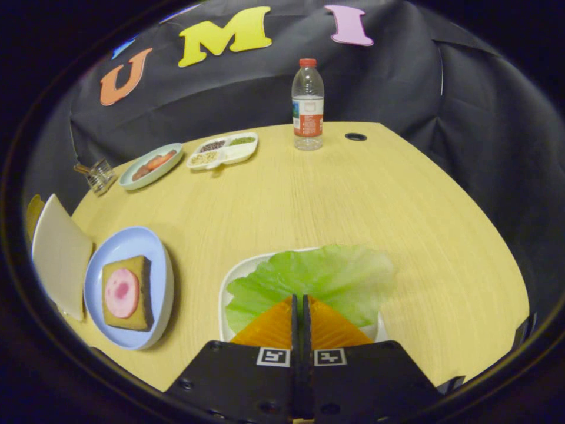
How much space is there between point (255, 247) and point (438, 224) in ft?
0.83

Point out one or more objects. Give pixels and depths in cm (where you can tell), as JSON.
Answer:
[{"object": "pink round slice", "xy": [122, 292]}, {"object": "worktop", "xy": [339, 194], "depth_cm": 27.6}, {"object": "water bottle", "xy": [308, 103]}, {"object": "white tray", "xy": [233, 277]}, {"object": "white square plate", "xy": [59, 253]}, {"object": "leafy greens", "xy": [315, 280]}]

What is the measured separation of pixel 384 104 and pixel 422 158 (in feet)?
1.39

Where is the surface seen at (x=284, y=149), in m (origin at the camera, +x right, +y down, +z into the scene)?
(0.001, -0.163, 0.412)

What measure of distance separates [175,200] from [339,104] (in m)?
0.67

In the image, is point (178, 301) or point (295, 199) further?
point (295, 199)

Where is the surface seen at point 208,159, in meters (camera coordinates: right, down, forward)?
(-0.169, -0.134, 0.389)

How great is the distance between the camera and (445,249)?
0.553ft

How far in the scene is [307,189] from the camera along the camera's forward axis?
0.29 metres

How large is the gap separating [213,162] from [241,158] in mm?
60

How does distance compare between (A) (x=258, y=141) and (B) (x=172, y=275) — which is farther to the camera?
(A) (x=258, y=141)

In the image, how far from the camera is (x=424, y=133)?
57.5cm

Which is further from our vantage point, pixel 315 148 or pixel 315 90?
pixel 315 148

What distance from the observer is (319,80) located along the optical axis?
0.27 metres

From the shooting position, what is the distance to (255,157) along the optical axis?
0.39 m

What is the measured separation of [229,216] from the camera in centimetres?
26.8

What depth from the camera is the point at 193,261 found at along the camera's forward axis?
21.5 centimetres

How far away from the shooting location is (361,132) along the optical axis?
18.26 inches
